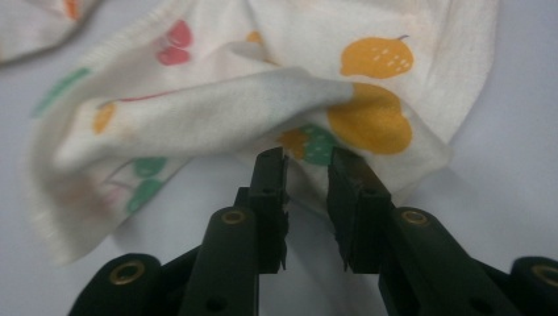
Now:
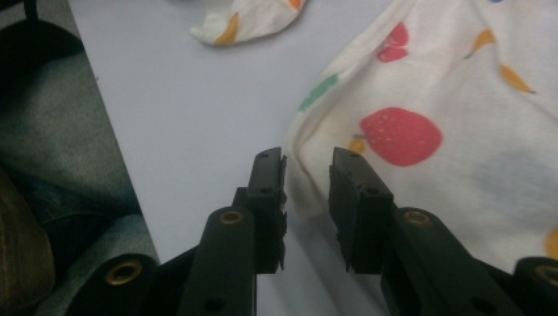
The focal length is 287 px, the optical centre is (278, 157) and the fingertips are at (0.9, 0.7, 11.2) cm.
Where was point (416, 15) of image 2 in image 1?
[199, 14]
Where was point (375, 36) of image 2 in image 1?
[147, 31]
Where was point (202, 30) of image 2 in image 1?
out of view
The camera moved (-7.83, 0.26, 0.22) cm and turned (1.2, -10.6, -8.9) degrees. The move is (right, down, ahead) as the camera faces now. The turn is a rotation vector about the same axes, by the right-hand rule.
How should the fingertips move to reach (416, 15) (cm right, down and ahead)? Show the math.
Same point in image 1: (199, 14)
Lens distortion: small
With the camera's turn undone = (199, 14) rotated by (-1.2, 10.6, 8.9) degrees = (276, 19)
Parallax in x = 276 - 416 = -140 px
Pixels from centre = 276 - 278 = -2 px
Depth = (focal length * move right - pixels from centre * move ahead) / parallax = (287 * (-7.83) - (-2) * 0.22) / (-140) = (-2247.21 - (-0.44)) / (-140) = -2246.77 / (-140) = 16.0 cm
Right of the camera = (x - centre x) * depth / focal length = (416 - 278) * 16.0 / 287 = 7.7 cm
Down from the camera = (y - centre y) * depth / focal length = (15 - 157) * 16.0 / 287 = -7.9 cm
Offset = (right, down, depth) - fingertips = (7.7, -7.9, 16.0) - (0.9, 0.7, 11.2) = (6.8, -8.6, 4.8) cm
Between the fingers? no
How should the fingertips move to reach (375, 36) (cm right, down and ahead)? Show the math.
Same point in image 1: (147, 31)
Lens distortion: small
With the camera's turn undone = (147, 31) rotated by (-1.2, 10.6, 8.9) degrees = (226, 31)
Parallax in x = 226 - 375 = -149 px
Pixels from centre = 226 - 278 = -52 px
Depth = (focal length * move right - pixels from centre * move ahead) / parallax = (287 * (-7.83) - (-52) * 0.22) / (-149) = (-2247.21 - (-11.44)) / (-149) = -2235.77 / (-149) = 15.0 cm
Right of the camera = (x - centre x) * depth / focal length = (375 - 278) * 15.0 / 287 = 5.1 cm
Down from the camera = (y - centre y) * depth / focal length = (36 - 157) * 15.0 / 287 = -6.3 cm
Offset = (right, down, depth) - fingertips = (5.1, -6.3, 15.0) - (0.9, 0.7, 11.2) = (4.2, -7.0, 3.8) cm
Between the fingers? no
